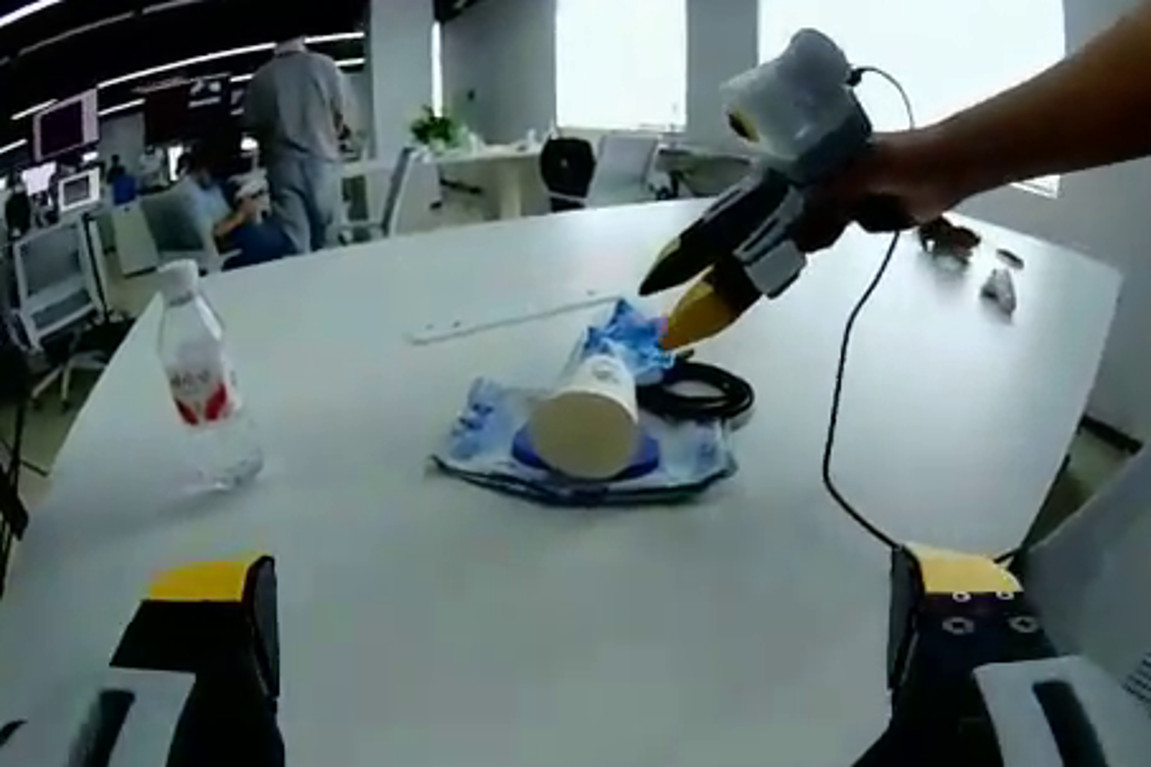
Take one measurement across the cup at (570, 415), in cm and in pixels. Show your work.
Actual span ≈ 7.0 cm
Endpoints: (529, 415), (636, 415)
Span in the image = 636 - 529 = 107 px
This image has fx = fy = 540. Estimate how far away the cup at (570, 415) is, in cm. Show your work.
Depth = focal length · actual span / span in the image = 540 · 7.0 / 107 = 35.3 cm
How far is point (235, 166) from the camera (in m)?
2.35
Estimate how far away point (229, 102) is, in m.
2.65
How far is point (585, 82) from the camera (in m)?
4.25
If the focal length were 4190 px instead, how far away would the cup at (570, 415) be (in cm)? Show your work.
Depth = focal length · actual span / span in the image = 4190 · 7.0 / 107 = 274.1 cm
